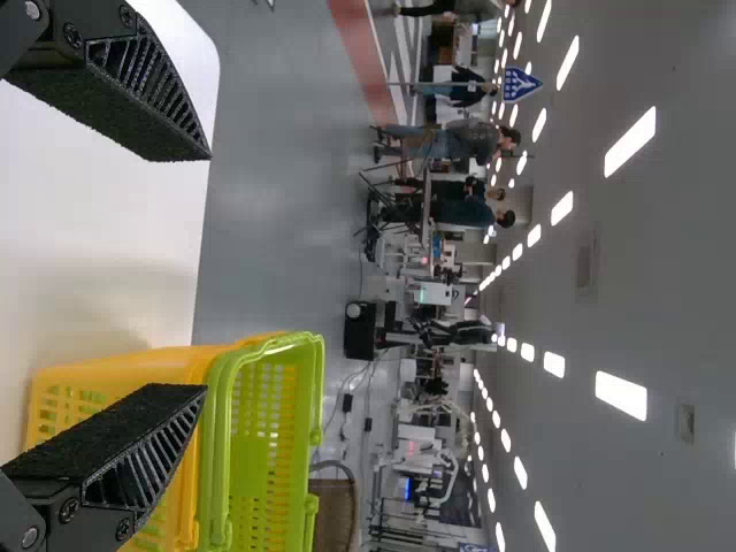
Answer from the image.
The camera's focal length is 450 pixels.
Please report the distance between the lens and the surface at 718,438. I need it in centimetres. ~275.0 cm
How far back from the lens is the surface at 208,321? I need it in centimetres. ~207.1 cm
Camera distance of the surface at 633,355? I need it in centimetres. ~397.8 cm
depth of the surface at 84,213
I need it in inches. ~18.7 in
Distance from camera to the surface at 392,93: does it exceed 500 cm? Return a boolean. true
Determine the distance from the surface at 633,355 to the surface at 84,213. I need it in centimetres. ~447.2 cm
